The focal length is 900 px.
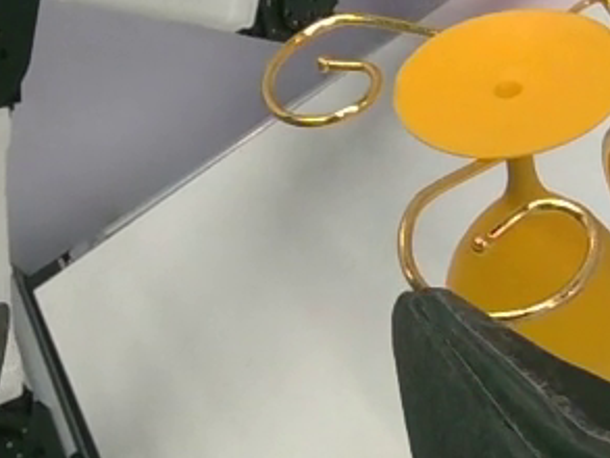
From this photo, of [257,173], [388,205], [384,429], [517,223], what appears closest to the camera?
[517,223]

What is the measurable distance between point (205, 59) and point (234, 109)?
0.068m

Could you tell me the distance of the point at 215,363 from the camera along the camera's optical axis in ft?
2.288

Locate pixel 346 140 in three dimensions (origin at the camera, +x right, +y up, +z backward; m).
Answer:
(0.034, 0.079, -0.797)

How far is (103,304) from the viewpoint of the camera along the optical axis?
2.563 ft

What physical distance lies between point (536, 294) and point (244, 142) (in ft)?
1.774

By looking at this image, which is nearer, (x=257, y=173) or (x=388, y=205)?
(x=388, y=205)

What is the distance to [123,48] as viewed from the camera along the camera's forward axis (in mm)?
788

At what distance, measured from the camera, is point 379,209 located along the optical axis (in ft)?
2.411

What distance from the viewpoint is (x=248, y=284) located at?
73.7 cm

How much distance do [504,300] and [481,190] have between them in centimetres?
37.2

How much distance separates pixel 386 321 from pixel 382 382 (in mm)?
50

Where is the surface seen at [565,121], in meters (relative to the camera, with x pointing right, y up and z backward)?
(0.078, 0.033, -0.281)

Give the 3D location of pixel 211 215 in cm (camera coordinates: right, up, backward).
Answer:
(-8.6, 1.3, -80.3)

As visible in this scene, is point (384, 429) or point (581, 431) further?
point (384, 429)

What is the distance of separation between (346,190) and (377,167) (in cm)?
3.3

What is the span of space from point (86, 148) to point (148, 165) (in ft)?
0.226

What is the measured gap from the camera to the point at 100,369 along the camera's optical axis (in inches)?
28.99

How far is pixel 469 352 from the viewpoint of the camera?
0.377 ft

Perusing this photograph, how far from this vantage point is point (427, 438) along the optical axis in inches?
5.27

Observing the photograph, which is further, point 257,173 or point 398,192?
point 257,173

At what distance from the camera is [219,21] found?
0.594m

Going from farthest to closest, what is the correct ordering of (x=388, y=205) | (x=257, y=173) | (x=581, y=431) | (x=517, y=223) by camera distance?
(x=257, y=173), (x=388, y=205), (x=517, y=223), (x=581, y=431)
